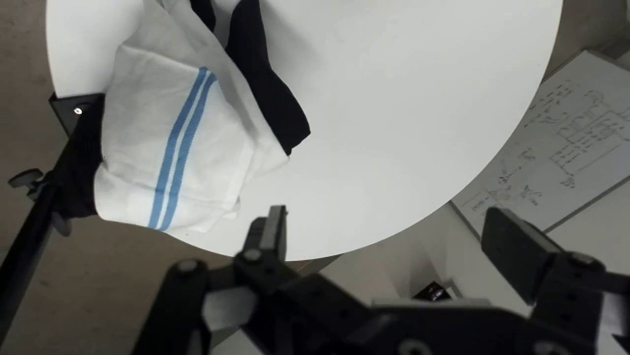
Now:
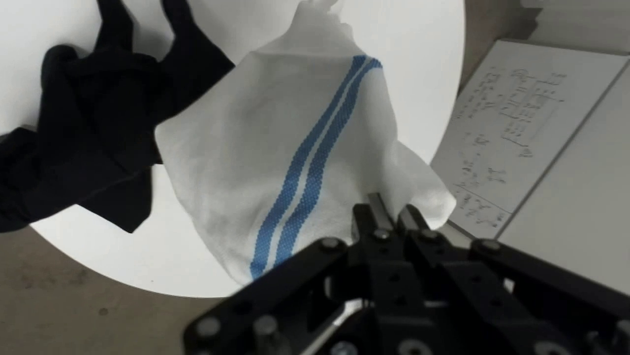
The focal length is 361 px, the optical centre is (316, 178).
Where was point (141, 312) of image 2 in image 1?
hidden
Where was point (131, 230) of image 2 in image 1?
hidden
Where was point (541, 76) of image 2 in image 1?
[616, 106]
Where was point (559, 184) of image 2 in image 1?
[590, 224]
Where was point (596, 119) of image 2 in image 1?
out of view
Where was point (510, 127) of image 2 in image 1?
[562, 150]
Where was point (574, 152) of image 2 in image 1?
[618, 198]
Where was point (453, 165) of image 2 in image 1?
[490, 171]
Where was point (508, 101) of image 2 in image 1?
[570, 123]
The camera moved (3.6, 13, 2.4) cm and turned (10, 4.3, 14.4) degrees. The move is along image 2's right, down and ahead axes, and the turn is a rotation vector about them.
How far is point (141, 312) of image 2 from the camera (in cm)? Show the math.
In image 1: hidden, so can't triangulate
Depth ≈ 144.5 cm
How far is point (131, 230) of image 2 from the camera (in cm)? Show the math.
In image 1: hidden, so can't triangulate
Depth ≈ 63.4 cm
